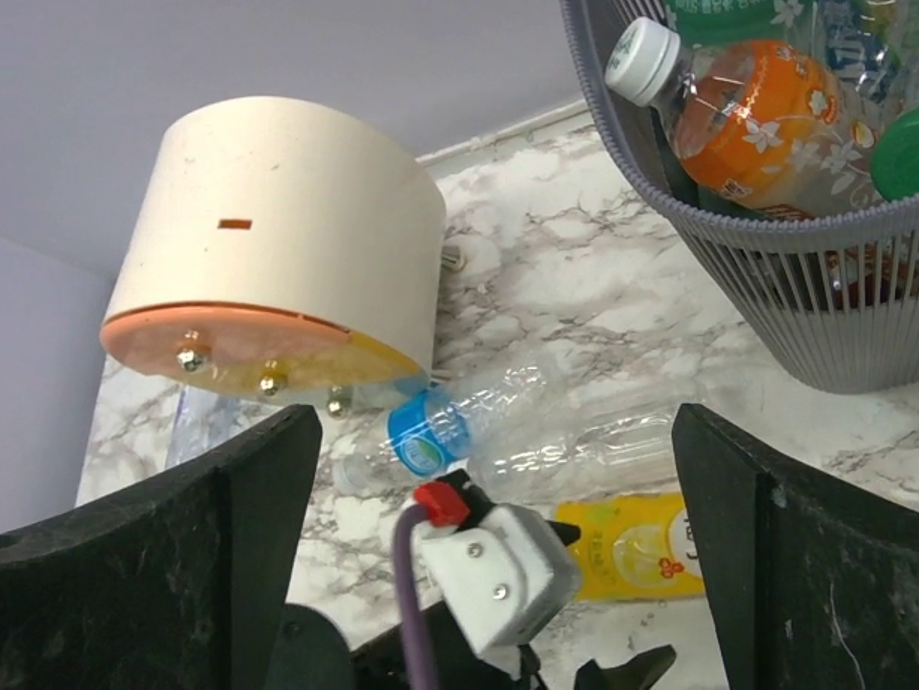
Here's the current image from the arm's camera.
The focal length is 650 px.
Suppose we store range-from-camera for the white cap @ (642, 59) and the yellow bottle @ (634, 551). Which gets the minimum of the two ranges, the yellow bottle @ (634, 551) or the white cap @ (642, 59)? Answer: the white cap
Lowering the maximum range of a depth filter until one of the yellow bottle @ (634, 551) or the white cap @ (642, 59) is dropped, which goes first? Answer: the yellow bottle
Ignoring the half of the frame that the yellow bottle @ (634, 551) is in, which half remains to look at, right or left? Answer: left
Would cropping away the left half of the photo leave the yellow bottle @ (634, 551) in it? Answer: yes
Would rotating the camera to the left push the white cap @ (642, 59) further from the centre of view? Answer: yes
